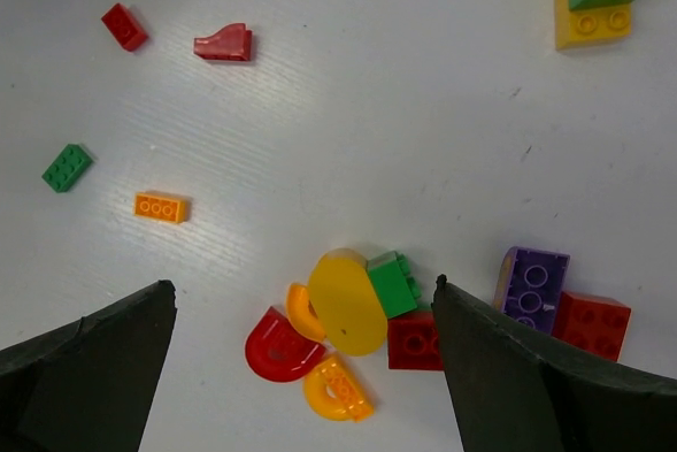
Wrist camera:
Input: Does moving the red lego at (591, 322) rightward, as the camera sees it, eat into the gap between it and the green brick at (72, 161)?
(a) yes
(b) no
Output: (b)
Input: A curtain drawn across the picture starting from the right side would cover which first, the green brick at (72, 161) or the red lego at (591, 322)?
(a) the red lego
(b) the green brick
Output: (a)
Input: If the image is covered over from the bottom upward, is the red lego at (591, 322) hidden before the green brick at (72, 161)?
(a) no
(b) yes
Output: (b)
